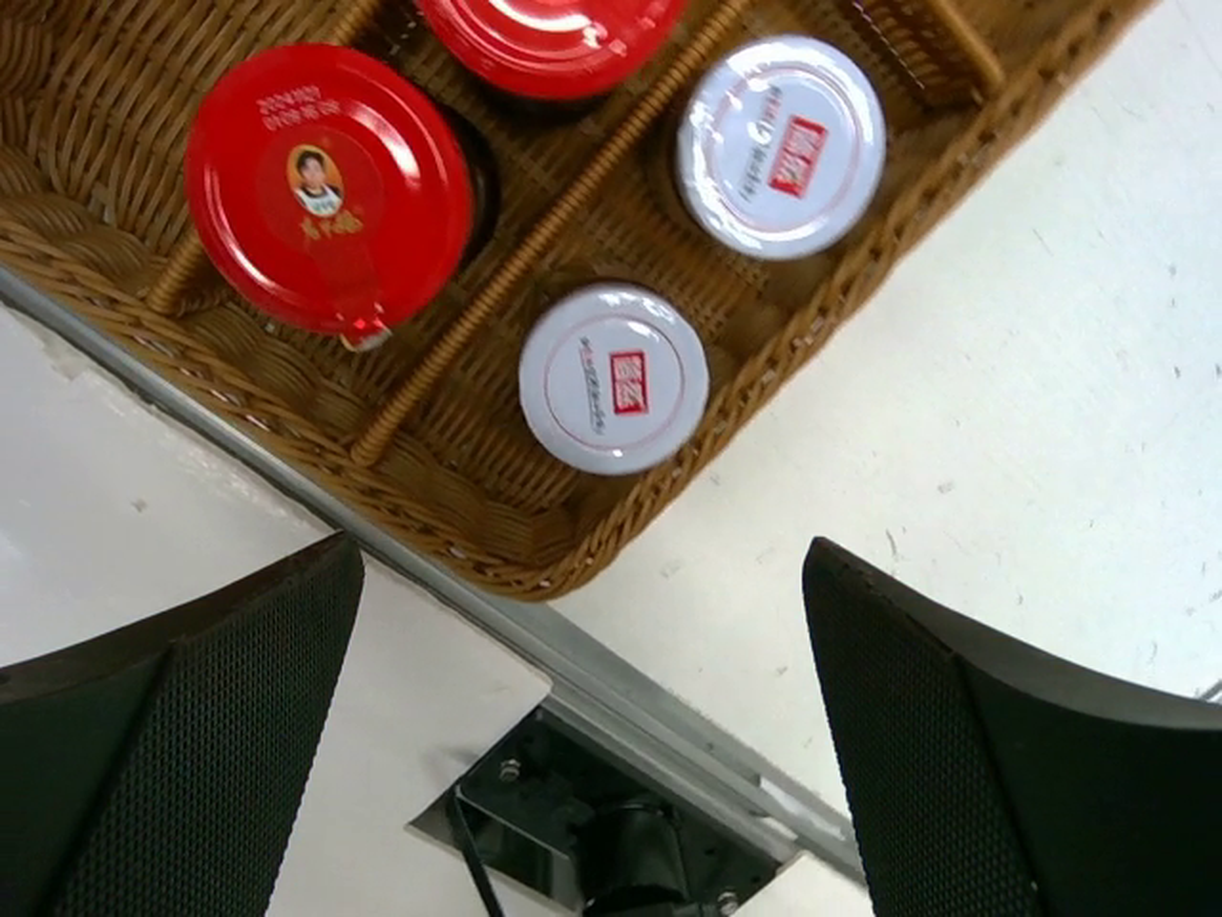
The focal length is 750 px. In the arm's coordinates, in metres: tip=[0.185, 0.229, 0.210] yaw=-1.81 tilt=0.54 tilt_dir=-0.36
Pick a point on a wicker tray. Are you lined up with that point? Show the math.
Wicker tray: at (104, 77)
Where the gripper would land: (571, 417)
Offset right in the picture: about -0.173 m
Offset up in the picture: about 0.108 m
Picture right, in the arm's axes = (cos(yaw), sin(yaw)) = (cos(-1.81), sin(-1.81)) = (-0.237, -0.972)
Picture up, in the arm's axes = (-sin(yaw), cos(yaw)) = (0.972, -0.237)
Move = offset right * picture right + offset up * picture up = -0.173 * (-0.237, -0.972) + 0.108 * (0.972, -0.237) = (0.146, 0.143) m
New position = tip + move = (0.185, 0.229) + (0.146, 0.143) = (0.331, 0.372) m
Length of the move = sqrt(0.146^2 + 0.143^2) = 0.204 m
Lined up (within 0.02 m)? 0.204 >= 0.02, so no
